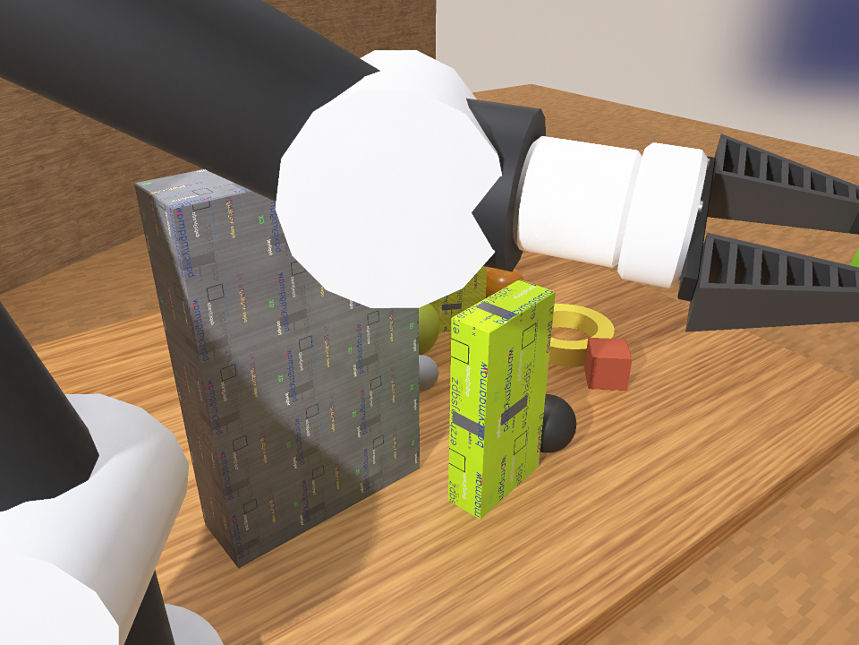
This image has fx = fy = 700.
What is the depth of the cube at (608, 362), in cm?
78.4
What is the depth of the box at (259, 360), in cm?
55.1
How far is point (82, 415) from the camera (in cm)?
37.9
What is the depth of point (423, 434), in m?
0.715
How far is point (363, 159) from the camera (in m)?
0.306
